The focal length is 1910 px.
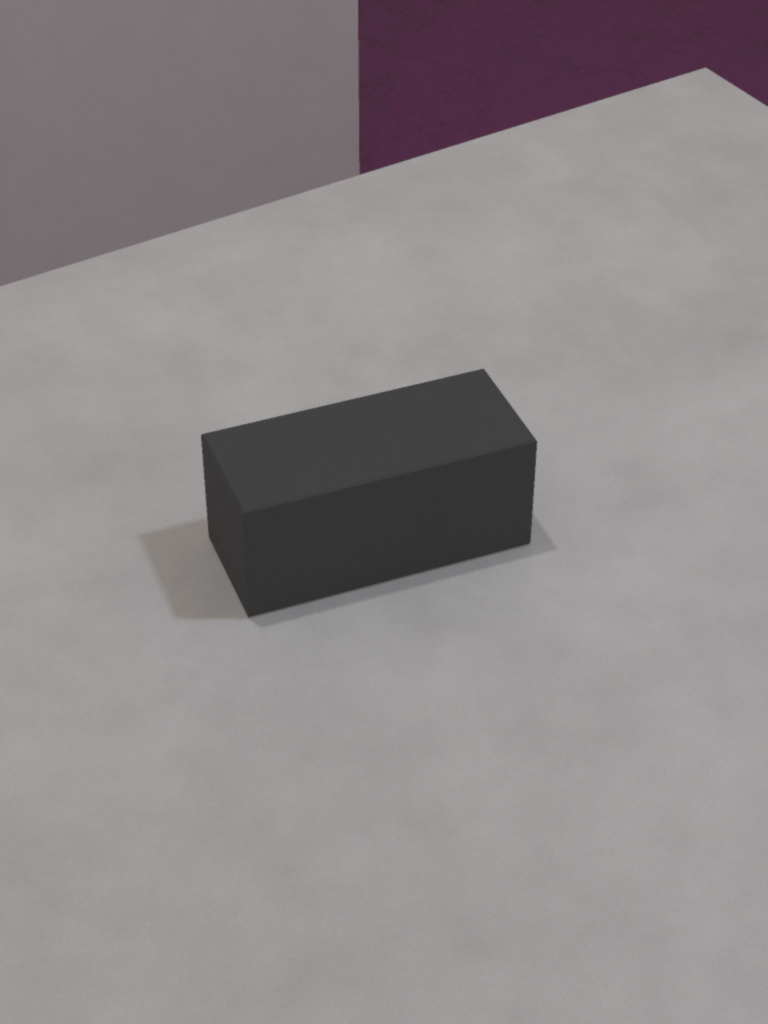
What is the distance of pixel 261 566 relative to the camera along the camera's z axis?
2.080ft

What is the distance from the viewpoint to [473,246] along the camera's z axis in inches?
32.51

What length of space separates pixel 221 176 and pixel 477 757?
1.335m

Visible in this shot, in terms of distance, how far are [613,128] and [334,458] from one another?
338 millimetres

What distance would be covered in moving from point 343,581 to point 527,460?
0.075 metres

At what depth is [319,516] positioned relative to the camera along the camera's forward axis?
2.067 feet

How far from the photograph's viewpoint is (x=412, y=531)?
650mm

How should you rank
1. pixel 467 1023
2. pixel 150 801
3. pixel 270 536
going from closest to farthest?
pixel 467 1023, pixel 150 801, pixel 270 536

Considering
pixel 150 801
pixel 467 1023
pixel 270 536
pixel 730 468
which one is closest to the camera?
pixel 467 1023

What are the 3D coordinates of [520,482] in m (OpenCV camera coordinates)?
(0.047, -0.010, 0.655)

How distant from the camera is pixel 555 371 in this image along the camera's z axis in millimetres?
756

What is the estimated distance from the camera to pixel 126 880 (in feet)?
1.842

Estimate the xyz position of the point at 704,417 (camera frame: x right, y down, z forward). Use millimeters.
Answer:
(123, -36, 733)

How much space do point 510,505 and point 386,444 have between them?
0.050 m

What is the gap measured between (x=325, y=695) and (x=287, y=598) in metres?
0.044

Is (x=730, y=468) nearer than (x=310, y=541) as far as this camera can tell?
No

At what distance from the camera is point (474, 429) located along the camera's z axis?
65.0cm

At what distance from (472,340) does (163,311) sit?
5.05 inches

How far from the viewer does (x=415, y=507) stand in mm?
644

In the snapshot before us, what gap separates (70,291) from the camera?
799mm

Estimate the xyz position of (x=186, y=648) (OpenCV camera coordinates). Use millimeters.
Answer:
(-66, 45, 636)

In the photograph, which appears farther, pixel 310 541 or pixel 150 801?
pixel 310 541
